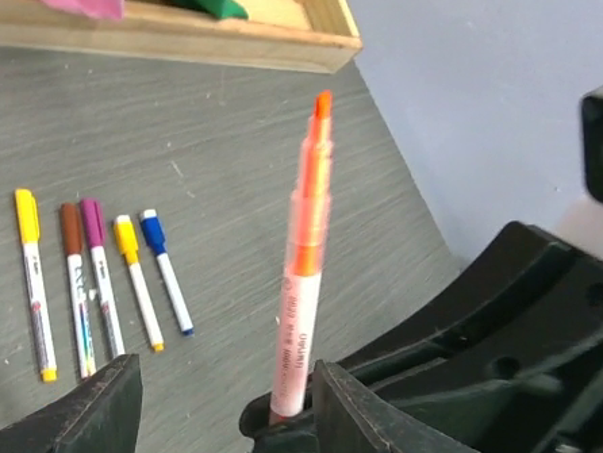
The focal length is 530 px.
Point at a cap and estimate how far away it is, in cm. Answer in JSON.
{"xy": [92, 214], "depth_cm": 41.3}
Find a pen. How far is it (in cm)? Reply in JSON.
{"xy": [26, 204], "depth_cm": 38.4}
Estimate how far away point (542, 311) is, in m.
0.158
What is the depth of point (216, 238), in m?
0.494
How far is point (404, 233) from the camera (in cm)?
68.4
